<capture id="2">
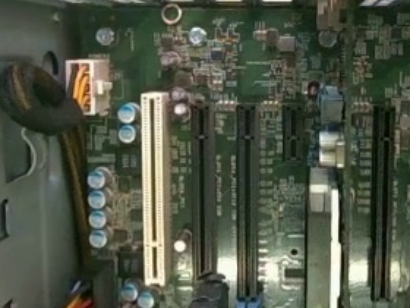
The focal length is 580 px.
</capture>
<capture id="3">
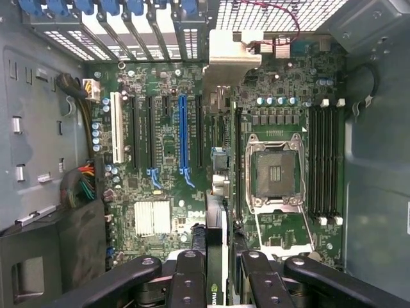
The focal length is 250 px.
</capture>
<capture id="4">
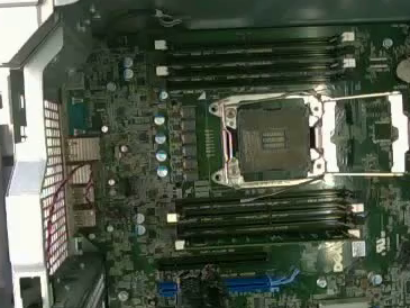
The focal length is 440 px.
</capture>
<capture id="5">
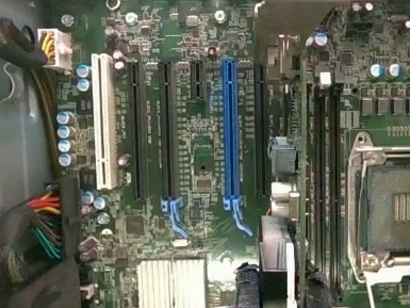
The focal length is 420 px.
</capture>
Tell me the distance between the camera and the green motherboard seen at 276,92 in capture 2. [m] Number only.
0.259
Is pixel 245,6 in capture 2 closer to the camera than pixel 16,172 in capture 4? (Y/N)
N.
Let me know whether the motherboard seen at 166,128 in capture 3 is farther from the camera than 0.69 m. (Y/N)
N.
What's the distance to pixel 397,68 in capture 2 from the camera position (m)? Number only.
0.247
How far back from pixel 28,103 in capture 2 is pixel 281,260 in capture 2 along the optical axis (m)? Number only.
0.059
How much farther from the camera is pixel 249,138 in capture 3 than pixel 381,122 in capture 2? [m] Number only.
0.074
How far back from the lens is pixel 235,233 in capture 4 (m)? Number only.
0.362
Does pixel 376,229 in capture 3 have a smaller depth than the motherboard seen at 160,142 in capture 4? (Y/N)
Y.
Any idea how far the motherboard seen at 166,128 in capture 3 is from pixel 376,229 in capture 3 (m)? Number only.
0.264
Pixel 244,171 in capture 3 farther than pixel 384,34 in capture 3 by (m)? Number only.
0.101
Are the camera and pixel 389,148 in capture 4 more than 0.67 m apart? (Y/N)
N.
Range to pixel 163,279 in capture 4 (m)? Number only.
0.360
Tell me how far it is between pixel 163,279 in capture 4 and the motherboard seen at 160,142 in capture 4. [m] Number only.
0.112
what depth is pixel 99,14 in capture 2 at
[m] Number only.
0.266
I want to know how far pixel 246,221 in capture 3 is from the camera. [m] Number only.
0.327
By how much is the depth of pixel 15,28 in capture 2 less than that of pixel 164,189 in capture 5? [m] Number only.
0.056
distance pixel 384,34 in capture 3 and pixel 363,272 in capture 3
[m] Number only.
0.254
